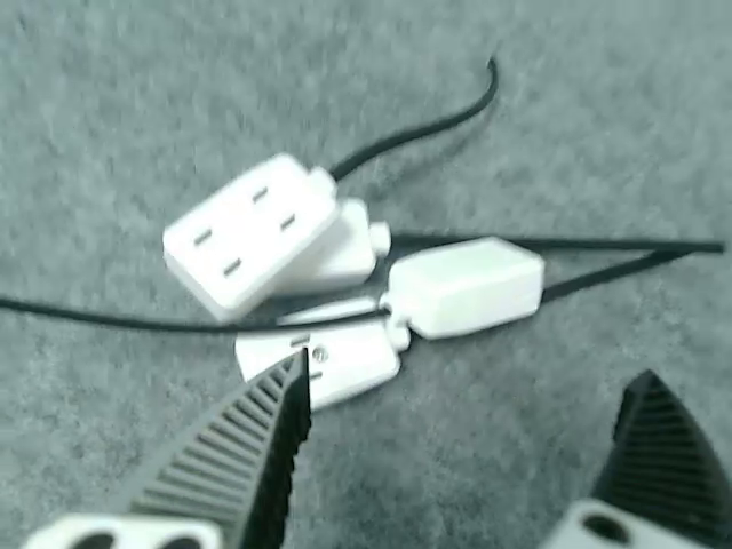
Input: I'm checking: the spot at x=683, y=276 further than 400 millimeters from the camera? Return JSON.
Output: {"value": false}
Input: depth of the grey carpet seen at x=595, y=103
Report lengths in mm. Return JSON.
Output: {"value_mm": 213}
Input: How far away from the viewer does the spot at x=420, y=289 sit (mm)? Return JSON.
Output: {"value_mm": 156}
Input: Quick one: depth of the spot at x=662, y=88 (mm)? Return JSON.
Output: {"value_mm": 224}
